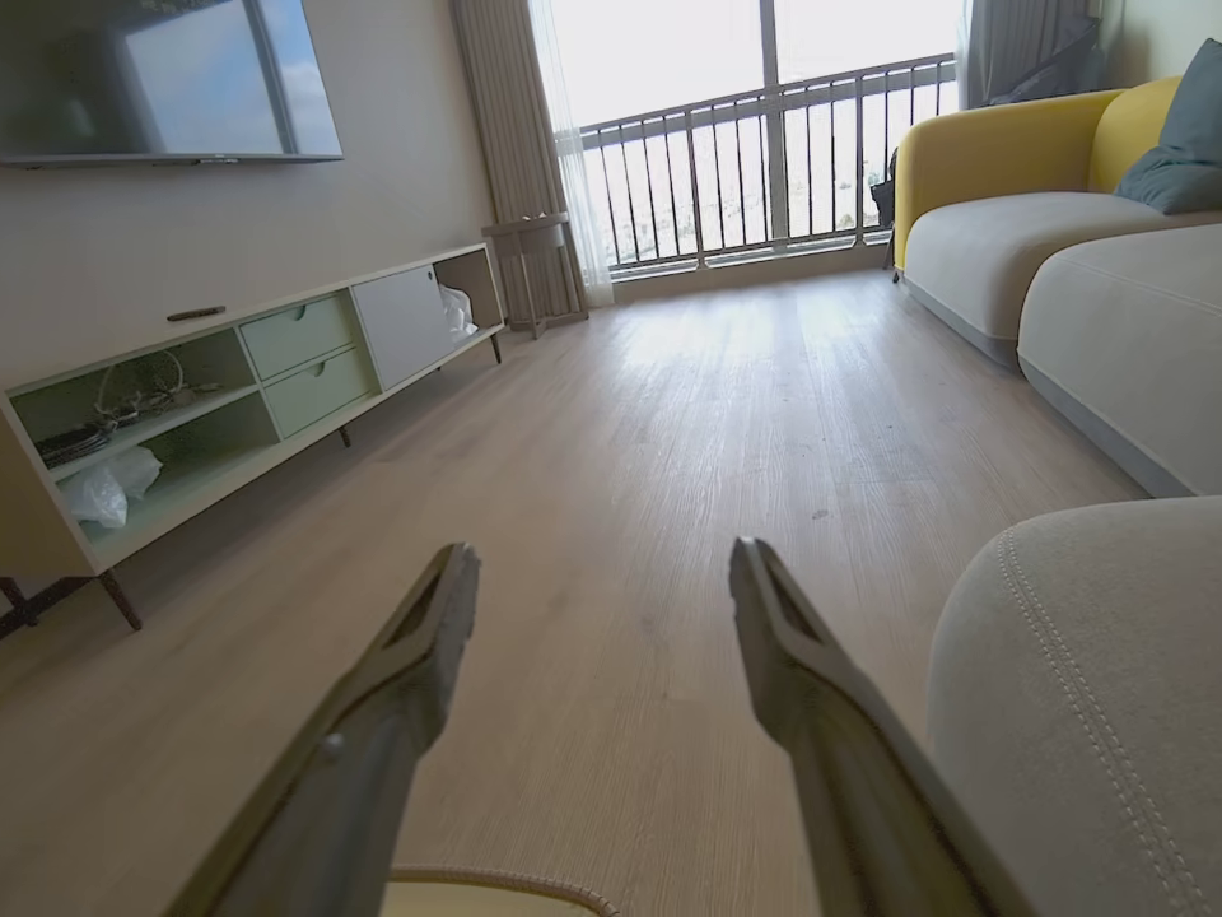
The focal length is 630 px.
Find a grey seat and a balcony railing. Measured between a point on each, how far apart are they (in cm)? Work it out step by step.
Grey seat: at (1174, 759), depth ≈ 25.9 cm
Balcony railing: at (693, 163), depth ≈ 322.0 cm
Offset in the image plane ≈ 164.1 cm
Depth offset = 322.0 - 25.9 = 296.1 cm
Straight-line distance = sqrt(offset in the image plane^2 + depth offset^2) = sqrt(164.1^2 + 296.1^2) = 338.5 cm
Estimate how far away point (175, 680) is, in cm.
100.0
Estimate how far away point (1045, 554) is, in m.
0.407
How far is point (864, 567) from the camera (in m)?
0.946
